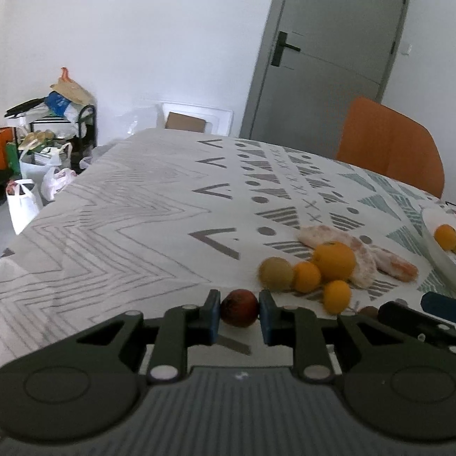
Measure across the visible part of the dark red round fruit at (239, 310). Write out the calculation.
True span ≈ 2.0 cm
Edge pixels: (239, 289), (239, 327)
Span in pixels = 327 − 289 = 38 px
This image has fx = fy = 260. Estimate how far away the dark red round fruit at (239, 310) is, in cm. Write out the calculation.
Distance from the camera = focal length × true span / span in pixels = 260 × 2.0 / 38 = 13.7 cm
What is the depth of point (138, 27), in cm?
114.5
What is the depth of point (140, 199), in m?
0.26
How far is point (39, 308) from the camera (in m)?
0.14
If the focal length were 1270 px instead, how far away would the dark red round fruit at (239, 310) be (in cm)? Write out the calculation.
Distance from the camera = focal length × true span / span in pixels = 1270 × 2.0 / 38 = 66.8 cm
